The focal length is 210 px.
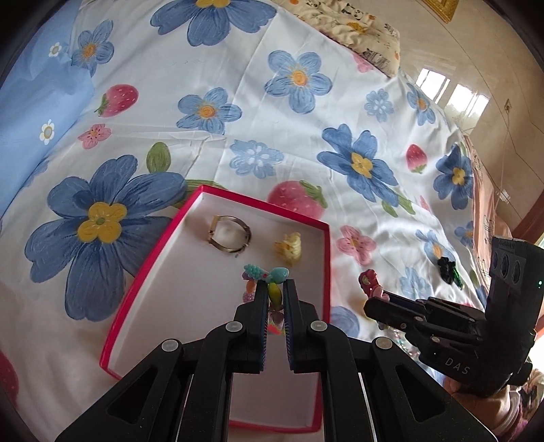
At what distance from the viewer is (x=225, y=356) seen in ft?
0.207

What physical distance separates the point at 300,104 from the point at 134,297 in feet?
1.640

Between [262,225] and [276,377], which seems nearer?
[276,377]

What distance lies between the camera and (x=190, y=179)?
0.322 metres

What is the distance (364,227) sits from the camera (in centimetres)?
37.8

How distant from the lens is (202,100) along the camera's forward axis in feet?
1.240

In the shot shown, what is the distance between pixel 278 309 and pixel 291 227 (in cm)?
21.4

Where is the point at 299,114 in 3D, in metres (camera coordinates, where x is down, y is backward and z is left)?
(-0.287, -0.451, -0.059)

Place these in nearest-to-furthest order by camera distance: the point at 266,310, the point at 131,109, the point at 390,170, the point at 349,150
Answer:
1. the point at 266,310
2. the point at 131,109
3. the point at 349,150
4. the point at 390,170

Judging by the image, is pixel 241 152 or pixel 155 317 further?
pixel 241 152

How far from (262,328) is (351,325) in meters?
0.204

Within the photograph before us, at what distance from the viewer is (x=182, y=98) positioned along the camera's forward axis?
14.36 inches

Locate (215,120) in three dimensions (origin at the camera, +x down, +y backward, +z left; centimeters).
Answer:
(-24.0, -39.4, 12.7)

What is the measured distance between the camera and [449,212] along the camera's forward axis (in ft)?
2.030

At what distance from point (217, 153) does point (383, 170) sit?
1.538 feet

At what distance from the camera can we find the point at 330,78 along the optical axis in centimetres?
41.0

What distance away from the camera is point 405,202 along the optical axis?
1.737 feet
